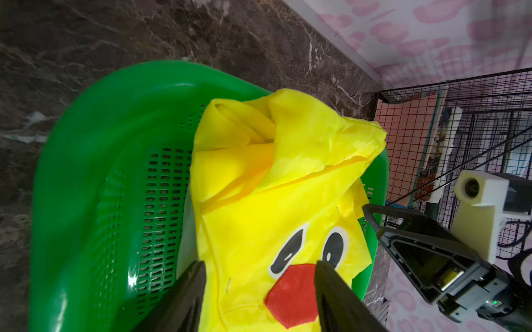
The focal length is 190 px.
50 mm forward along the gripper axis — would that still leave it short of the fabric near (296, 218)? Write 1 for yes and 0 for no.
1
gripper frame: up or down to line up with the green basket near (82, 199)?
Up.
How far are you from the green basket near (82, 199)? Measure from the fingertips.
3.5 in.
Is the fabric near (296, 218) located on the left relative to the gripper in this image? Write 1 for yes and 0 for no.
0
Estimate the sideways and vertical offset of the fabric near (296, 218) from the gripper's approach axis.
Right: 1.2 in and down: 1.0 in.
